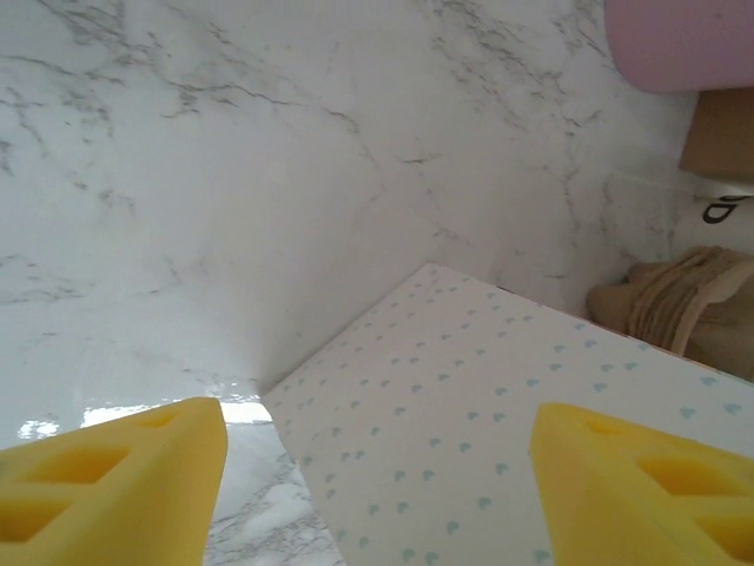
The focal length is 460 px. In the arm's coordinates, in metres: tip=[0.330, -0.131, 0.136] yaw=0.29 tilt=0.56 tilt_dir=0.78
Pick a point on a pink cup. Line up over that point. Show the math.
Pink cup: at (672, 46)
Where the gripper would land: (245, 284)
Offset right in the image ≈ 0.217 m
Offset up in the image ≈ 0.112 m
Image right, in the arm's axes = (cos(yaw), sin(yaw)) = (cos(0.29), sin(0.29)) = (0.958, 0.286)
Image up, in the arm's axes = (-sin(yaw), cos(yaw)) = (-0.286, 0.958)
Move = offset right × image right + offset up × image up = 0.217 × (0.958, 0.286) + 0.112 × (-0.286, 0.958) = (0.176, 0.169) m
New position = tip + move = (0.330, -0.131) + (0.176, 0.169) = (0.506, 0.038) m
Length of the move = √(0.176² + 0.169²) = 0.244 m
Lined up to begin with (within 0.02 m)? 0.244 ≥ 0.02, so no
